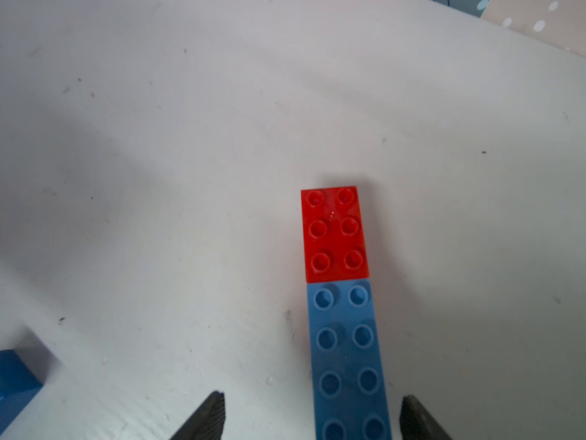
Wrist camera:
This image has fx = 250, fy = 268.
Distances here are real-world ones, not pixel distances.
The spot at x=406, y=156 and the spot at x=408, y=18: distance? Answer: about 15.4cm
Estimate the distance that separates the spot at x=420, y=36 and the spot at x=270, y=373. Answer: about 29.4cm
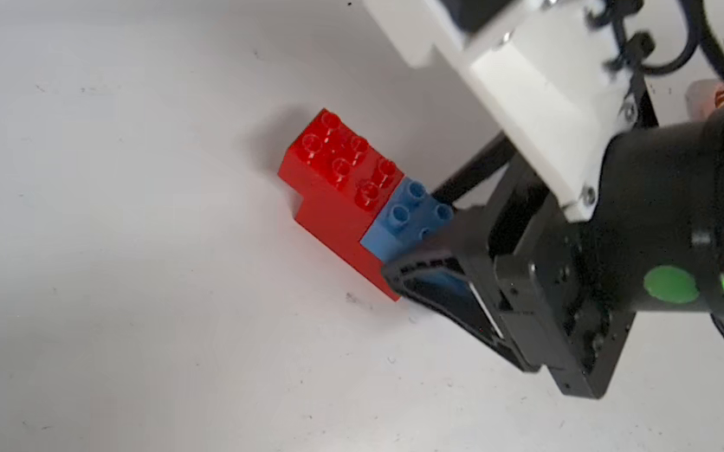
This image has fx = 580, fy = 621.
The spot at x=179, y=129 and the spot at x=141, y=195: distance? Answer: about 4.1cm
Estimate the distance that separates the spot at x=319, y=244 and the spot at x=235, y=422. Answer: about 9.3cm
